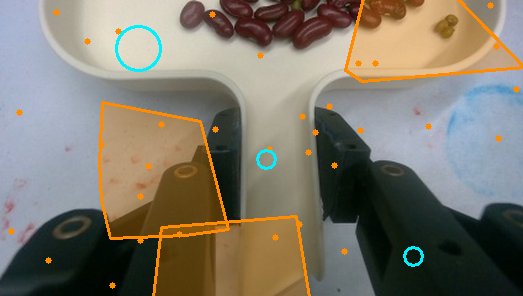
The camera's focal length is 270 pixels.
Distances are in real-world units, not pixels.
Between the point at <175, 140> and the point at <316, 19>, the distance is 3.0 inches.
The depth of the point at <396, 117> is 4.5 inches.
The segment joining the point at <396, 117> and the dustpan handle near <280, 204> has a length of 2.5 inches.
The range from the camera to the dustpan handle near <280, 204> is 3.8 inches.
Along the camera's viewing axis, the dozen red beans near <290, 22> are 4.1 inches out.
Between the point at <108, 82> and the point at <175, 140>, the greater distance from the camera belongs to the point at <175, 140>.
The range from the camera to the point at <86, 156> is 4.5 inches.
